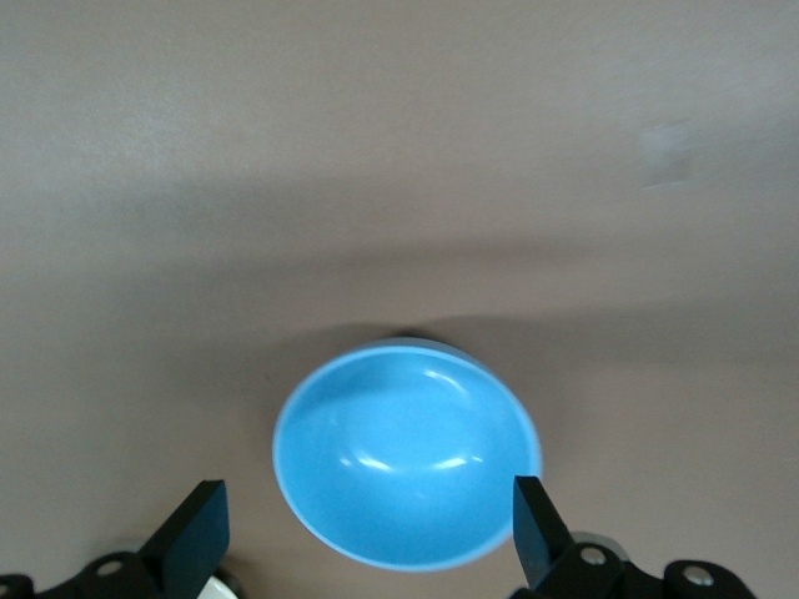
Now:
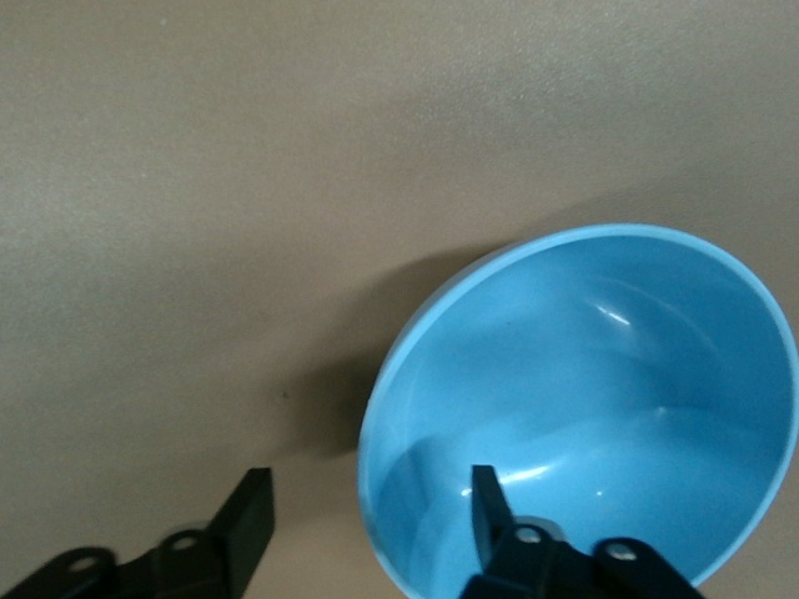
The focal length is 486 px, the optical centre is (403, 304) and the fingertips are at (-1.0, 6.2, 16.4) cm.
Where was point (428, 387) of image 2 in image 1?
[344, 398]
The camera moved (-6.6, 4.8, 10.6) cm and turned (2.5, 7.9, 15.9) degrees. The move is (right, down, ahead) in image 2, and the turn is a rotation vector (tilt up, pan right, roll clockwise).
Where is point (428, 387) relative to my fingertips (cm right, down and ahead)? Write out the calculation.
In image 1: (344, 398)
Lens distortion: small
With the camera's turn undone = (344, 398) rotated by (-2.5, -7.9, -15.9) degrees = (307, 445)
Shift in x = 307 - 428 = -121 px
Pixels from centre = 307 - 403 = -96 px
Depth = (focal length * move right - pixels from centre * move ahead) / shift = (486 * (-6.6) - (-96) * 10.6) / (-121) = (-3207.6 - (-1017.6)) / (-121) = -2190 / (-121) = 18.1 cm
Right of the camera = (x - centre x) * depth / focal length = (428 - 403) * 18.1 / 486 = 0.9 cm
Down from the camera = (y - centre y) * depth / focal length = (387 - 304) * 18.1 / 486 = 3.1 cm
Offset = (right, down, depth) - fingertips = (0.9, 3.1, 18.1) - (-1.0, 6.2, 16.4) = (1.9, -3.1, 1.7) cm
Is that point where the fingertips would close? no
